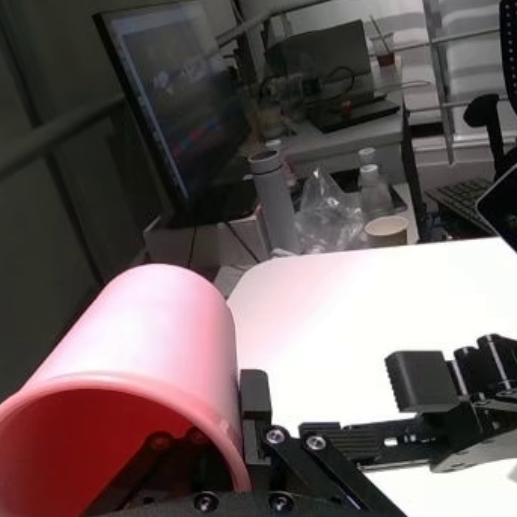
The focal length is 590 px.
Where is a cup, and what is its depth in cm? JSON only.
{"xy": [385, 229], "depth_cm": 103.8}
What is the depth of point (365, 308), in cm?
66.0
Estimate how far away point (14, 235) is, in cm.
122.2
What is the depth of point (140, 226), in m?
1.431
